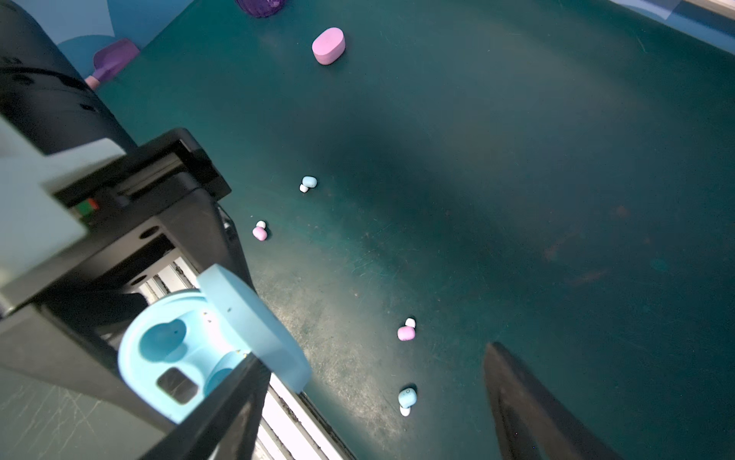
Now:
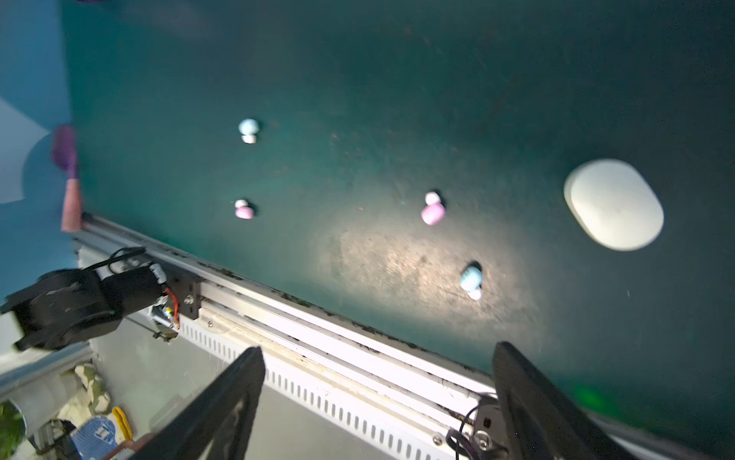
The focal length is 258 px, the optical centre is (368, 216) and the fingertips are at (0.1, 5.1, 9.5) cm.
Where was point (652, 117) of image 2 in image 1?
[543, 357]
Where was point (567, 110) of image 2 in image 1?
[507, 323]
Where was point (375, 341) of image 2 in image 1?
[301, 408]
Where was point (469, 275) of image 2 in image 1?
[408, 394]
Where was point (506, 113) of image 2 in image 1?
[476, 301]
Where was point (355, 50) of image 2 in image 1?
[409, 198]
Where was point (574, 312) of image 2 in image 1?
out of view
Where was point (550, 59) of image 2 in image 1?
[510, 289]
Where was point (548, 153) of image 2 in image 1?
[489, 341]
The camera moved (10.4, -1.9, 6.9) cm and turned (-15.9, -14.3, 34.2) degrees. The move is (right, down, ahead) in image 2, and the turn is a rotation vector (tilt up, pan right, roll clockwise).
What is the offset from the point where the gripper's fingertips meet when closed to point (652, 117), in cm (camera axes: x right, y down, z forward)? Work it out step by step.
Match in image 1: (543, 357)
Lens distortion: small, but non-square pixels can throw off triangulation
Estimated depth ≈ 17.9 cm
Right of the camera ≈ 19.8 cm
Down from the camera ≈ -6.4 cm
Offset = (right, down, depth) - fingertips = (19.8, -6.4, 17.9) - (0.1, 5.1, 9.5) = (19.7, -11.5, 8.4) cm
Between the fingers? no
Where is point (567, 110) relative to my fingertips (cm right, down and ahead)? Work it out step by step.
Match in image 1: (507, 323)
Lens distortion: small, but non-square pixels can throw off triangulation
Estimated depth ≈ 19.7 cm
Right of the camera ≈ 15.2 cm
Down from the camera ≈ -7.4 cm
Offset = (right, down, depth) - fingertips = (15.2, -7.4, 19.7) - (0.1, 5.1, 9.5) = (15.1, -12.5, 10.2) cm
Between the fingers? no
